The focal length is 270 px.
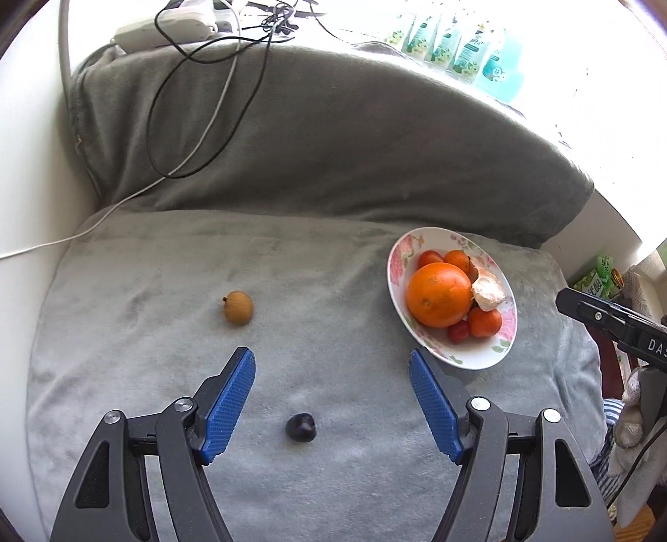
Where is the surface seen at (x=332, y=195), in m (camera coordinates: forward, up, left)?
(0.340, 0.099, 0.002)

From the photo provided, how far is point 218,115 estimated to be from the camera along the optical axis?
229 mm

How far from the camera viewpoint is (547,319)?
1.053 feet

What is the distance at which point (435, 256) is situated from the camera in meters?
0.288

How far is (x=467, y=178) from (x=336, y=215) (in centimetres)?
19.1

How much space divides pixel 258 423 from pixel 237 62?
32.4cm

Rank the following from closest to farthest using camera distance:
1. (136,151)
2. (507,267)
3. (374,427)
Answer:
(374,427) < (136,151) < (507,267)

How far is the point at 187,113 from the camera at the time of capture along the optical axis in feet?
0.721

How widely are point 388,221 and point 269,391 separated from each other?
10.62 inches

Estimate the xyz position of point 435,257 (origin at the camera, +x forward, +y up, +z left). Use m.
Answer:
(0.287, 0.016, -0.116)

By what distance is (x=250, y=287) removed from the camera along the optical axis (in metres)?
0.252

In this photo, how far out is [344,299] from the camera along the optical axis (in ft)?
0.875

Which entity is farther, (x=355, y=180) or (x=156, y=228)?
(x=355, y=180)

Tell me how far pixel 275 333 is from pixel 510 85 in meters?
0.729

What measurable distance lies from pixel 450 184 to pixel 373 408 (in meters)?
0.294

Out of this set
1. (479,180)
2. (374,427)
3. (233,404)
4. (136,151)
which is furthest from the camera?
(479,180)

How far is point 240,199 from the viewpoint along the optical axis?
1.032ft

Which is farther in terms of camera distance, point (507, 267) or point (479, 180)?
point (507, 267)

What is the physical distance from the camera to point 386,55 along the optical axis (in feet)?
0.733

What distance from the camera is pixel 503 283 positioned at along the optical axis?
29.5 cm

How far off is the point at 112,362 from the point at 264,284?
175 millimetres

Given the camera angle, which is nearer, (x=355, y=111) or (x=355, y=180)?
(x=355, y=111)

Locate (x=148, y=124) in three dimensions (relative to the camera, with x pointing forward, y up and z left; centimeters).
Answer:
(21.0, 16.6, 20.4)
